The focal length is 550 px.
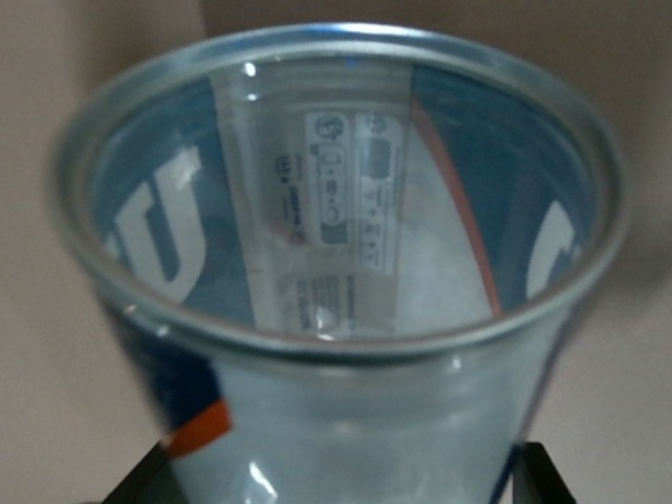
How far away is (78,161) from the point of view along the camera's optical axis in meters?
0.13

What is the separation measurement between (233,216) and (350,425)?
0.06 m

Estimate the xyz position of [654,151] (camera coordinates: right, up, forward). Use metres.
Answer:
(0.065, 0.021, 0.107)

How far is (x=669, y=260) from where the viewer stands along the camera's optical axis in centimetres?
12.3

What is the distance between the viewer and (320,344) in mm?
115

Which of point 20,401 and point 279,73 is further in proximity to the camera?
point 20,401

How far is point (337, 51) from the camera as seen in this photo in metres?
0.11

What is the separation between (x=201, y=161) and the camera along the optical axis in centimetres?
12.9

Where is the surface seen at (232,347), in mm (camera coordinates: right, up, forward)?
(-21, -20, 114)

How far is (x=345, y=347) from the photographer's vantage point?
6.20 inches

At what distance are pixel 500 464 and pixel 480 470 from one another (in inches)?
0.50

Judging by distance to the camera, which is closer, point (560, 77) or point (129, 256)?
point (560, 77)

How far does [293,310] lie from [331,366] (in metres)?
0.04

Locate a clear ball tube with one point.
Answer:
(338, 288)

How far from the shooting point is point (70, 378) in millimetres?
208

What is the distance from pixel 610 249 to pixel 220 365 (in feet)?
0.30

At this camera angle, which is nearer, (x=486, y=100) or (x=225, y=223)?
(x=486, y=100)

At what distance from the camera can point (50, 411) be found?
0.23 m
